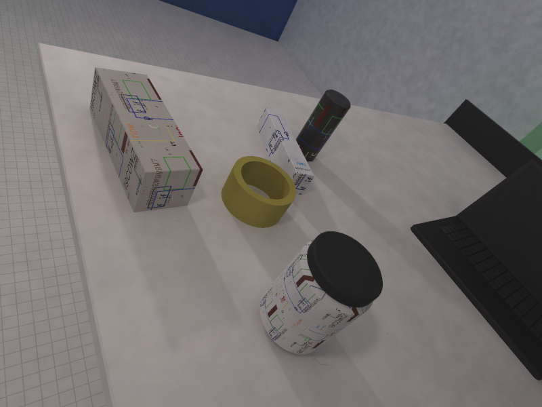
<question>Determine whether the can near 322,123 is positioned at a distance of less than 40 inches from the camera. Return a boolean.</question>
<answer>true</answer>
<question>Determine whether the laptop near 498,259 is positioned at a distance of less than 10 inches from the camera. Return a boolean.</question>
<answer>false</answer>
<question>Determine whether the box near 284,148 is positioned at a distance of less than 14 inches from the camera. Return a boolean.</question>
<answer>false</answer>
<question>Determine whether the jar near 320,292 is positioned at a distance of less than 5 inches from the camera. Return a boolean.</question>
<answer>false</answer>
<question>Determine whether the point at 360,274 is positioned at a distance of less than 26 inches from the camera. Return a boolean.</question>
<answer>true</answer>
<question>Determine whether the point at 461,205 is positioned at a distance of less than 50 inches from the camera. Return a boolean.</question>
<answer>true</answer>
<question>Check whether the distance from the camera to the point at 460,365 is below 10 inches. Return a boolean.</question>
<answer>false</answer>
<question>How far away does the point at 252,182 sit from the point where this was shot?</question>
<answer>Roughly 20.8 inches.</answer>
